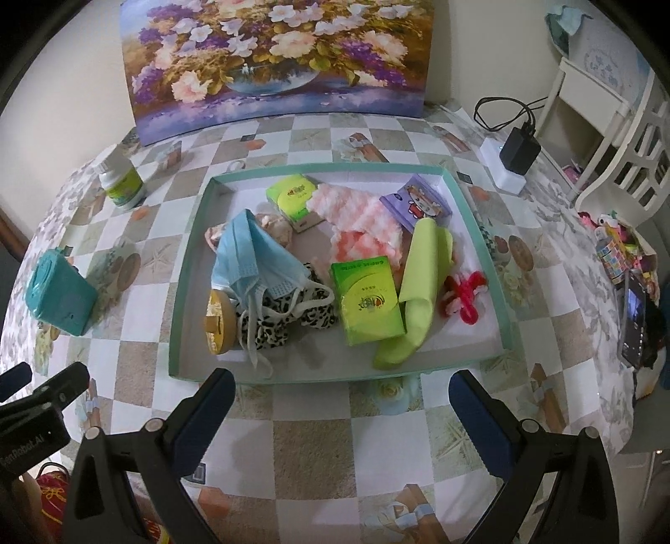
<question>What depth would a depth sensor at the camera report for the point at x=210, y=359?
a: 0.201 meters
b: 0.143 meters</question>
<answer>a</answer>
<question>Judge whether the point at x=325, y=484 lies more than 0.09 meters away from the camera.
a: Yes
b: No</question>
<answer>a</answer>
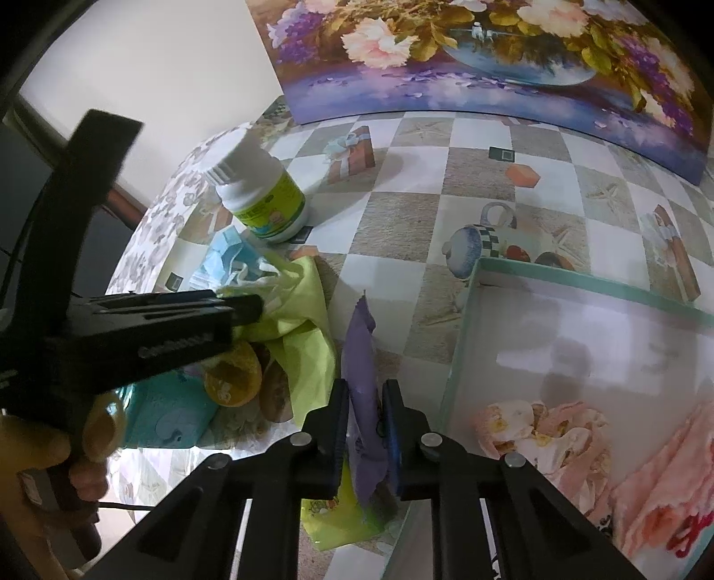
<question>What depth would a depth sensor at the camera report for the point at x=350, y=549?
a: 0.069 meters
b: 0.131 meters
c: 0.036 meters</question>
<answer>b</answer>
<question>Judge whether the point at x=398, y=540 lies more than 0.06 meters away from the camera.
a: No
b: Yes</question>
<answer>b</answer>
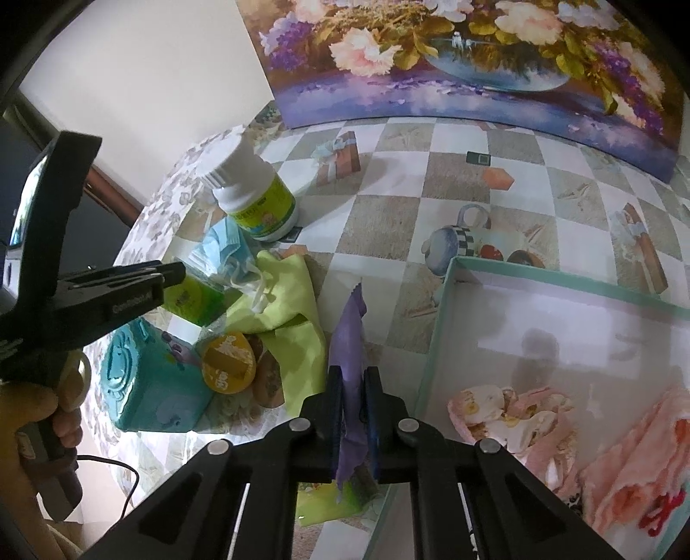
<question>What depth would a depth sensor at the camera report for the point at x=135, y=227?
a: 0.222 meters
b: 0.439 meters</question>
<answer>b</answer>
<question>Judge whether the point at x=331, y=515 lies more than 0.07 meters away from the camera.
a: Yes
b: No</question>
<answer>a</answer>
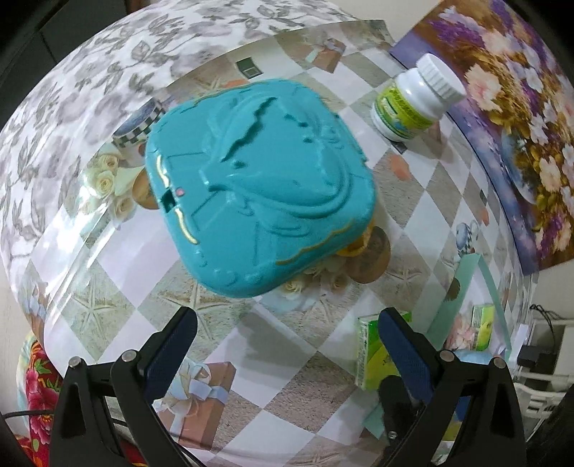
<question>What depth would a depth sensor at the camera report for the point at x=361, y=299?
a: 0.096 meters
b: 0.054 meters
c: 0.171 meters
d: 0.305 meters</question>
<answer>c</answer>
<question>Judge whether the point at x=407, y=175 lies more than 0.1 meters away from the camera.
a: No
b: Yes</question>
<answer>b</answer>
